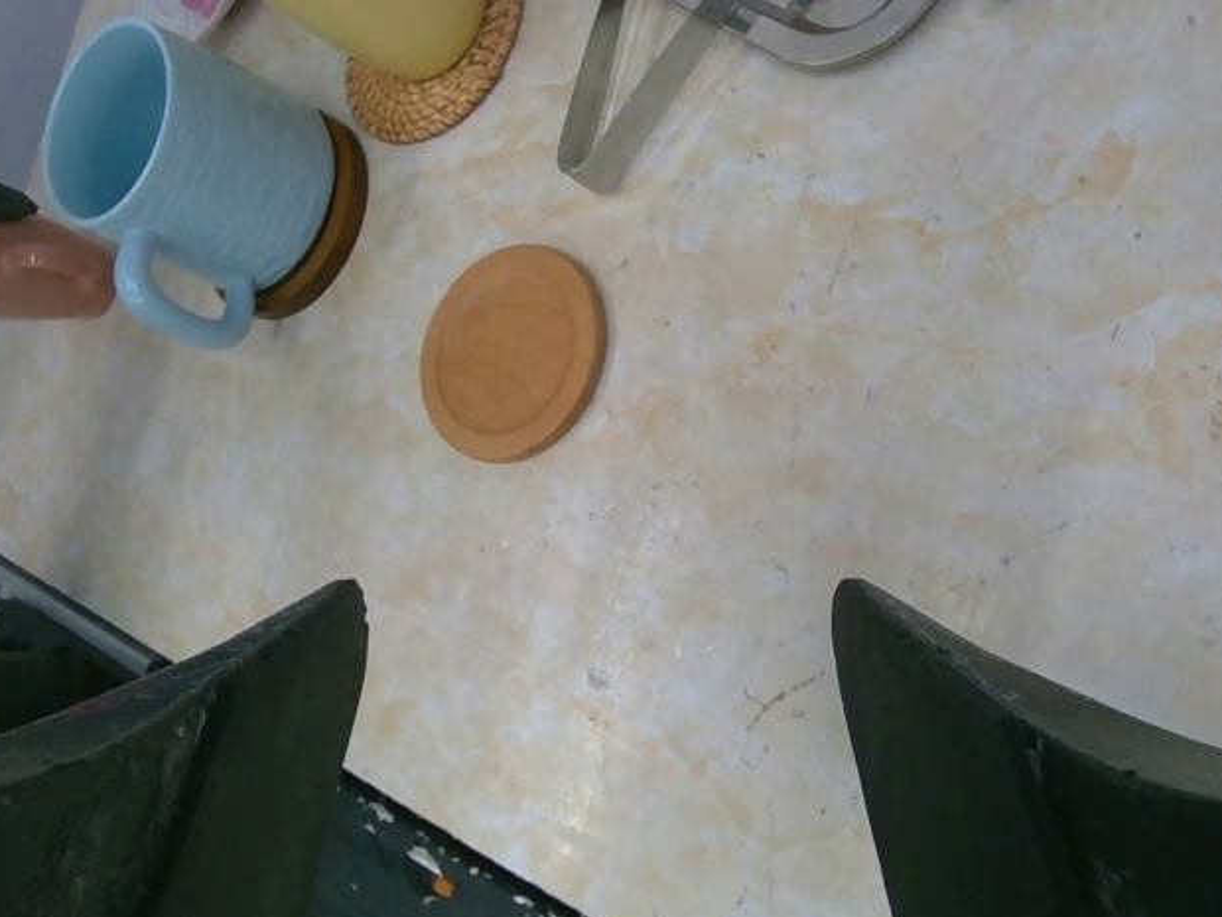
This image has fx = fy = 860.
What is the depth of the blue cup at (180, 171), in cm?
37.8
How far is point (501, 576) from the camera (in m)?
0.34
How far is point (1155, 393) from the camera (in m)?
0.23
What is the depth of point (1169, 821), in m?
0.06
